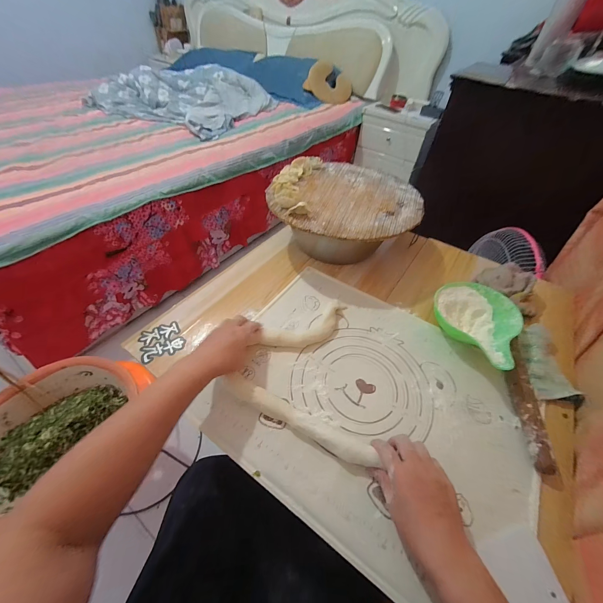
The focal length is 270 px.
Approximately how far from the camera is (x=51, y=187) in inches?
35.43

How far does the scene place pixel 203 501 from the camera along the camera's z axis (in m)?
0.398

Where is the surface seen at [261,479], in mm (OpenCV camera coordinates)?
(-54, 239, 359)

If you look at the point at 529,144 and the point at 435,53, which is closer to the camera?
the point at 529,144

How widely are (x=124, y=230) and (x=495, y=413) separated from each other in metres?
1.129

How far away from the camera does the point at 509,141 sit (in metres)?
1.122

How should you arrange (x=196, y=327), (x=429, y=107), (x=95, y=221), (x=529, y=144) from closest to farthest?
1. (x=196, y=327)
2. (x=95, y=221)
3. (x=529, y=144)
4. (x=429, y=107)

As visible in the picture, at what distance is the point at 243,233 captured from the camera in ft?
4.501

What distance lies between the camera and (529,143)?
1061 mm

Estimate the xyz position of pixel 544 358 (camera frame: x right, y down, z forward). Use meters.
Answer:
(0.422, 0.099, 0.464)

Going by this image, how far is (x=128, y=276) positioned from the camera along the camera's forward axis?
1004 mm

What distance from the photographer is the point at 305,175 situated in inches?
27.21

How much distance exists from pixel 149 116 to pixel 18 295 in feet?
3.727

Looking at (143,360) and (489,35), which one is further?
(489,35)

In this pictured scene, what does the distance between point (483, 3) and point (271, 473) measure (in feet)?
8.675

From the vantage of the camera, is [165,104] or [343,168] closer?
[343,168]

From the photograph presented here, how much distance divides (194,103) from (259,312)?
1501 mm

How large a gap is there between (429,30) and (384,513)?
240.2cm

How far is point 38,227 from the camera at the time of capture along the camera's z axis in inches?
30.00

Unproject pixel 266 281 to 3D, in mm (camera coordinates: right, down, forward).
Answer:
(-81, -47, 617)

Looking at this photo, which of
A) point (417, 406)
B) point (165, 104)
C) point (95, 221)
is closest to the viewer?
point (417, 406)

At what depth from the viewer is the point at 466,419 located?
0.421 metres

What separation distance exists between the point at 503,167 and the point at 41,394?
5.727ft
